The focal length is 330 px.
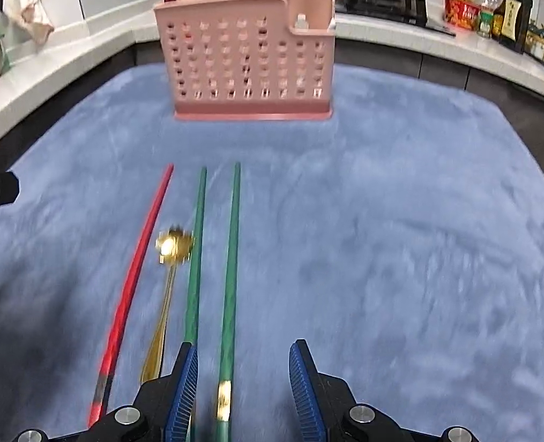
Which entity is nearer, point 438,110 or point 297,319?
point 297,319

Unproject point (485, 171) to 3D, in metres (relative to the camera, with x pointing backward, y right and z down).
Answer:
(-0.314, 0.238, -0.064)

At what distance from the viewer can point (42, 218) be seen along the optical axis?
269mm

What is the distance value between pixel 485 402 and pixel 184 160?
32.1 centimetres

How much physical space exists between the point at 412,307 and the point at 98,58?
72.0 cm

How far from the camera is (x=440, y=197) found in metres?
0.28

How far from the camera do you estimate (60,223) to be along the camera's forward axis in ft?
0.86

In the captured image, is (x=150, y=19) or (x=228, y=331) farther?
(x=150, y=19)

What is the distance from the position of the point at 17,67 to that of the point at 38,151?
1.800 ft

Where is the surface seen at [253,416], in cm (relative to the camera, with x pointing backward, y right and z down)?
(-15.3, -0.8, 10.2)

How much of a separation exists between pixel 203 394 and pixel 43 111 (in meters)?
0.56

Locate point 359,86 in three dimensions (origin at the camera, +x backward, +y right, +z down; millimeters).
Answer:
(-449, 129, -199)

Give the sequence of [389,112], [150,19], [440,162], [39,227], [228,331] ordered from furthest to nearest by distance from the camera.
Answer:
1. [150,19]
2. [389,112]
3. [440,162]
4. [39,227]
5. [228,331]

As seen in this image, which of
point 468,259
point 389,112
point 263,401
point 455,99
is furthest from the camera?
point 455,99

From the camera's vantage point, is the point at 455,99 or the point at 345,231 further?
the point at 455,99

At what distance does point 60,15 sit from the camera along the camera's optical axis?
64.0cm

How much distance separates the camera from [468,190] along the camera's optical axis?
11.33 inches

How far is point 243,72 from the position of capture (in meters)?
0.33

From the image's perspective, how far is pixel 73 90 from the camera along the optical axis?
53.4 cm

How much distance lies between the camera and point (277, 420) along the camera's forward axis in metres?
0.15

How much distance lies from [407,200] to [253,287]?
15.7 cm

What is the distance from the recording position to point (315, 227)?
250 mm

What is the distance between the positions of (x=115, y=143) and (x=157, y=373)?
285 mm
